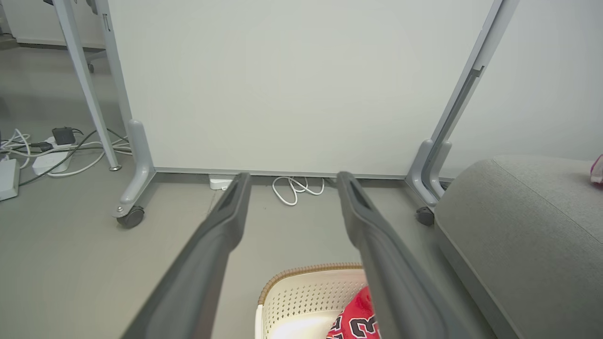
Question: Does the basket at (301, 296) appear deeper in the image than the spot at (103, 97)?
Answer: No.

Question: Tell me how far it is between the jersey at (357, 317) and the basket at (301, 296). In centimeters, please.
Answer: 11.3cm.

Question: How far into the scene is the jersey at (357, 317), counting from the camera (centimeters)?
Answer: 43.0cm.

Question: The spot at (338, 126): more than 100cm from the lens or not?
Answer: No.

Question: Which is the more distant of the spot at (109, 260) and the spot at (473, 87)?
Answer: The spot at (473, 87).

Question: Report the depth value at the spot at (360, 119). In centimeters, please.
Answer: 73.0cm.

